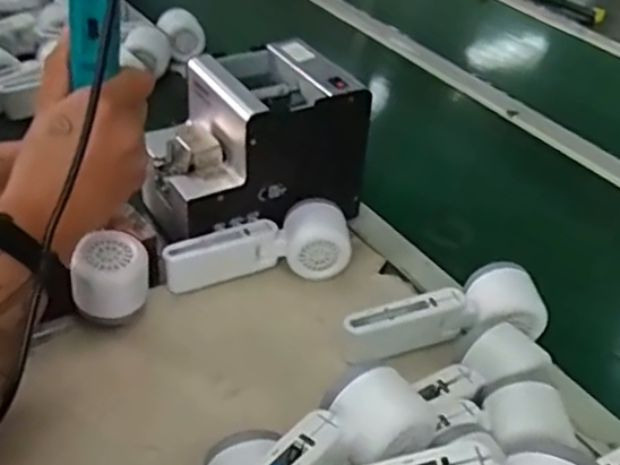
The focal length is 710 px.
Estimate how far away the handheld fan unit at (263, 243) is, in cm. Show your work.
Opposite edges: (163, 265), (350, 235)
Real size ≈ 16.9 cm
Size in pixels = √((350 - 163)² + (265 - 235)²) = 189 px
Depth = focal length · real size / size in pixels = 710 · 16.9 / 189 = 63.5 cm
